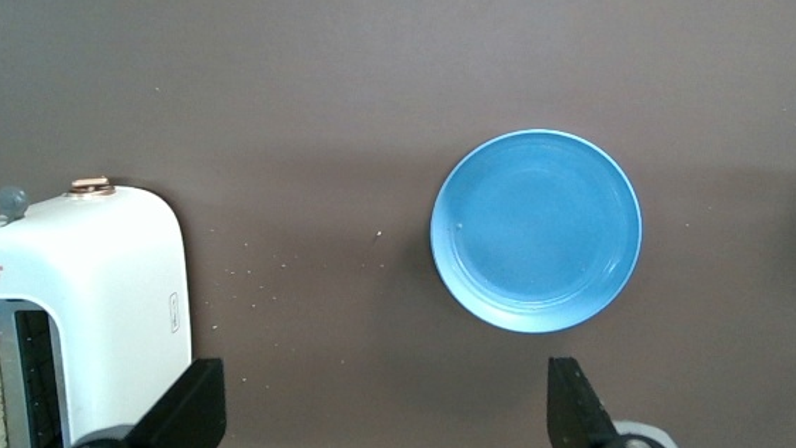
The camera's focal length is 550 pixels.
- width (the blue plate): 19.7 cm
- spatial distance the blue plate at (536,223) to the toaster at (75,287): 38.8 cm
- the blue plate-the toaster closer to camera: The toaster
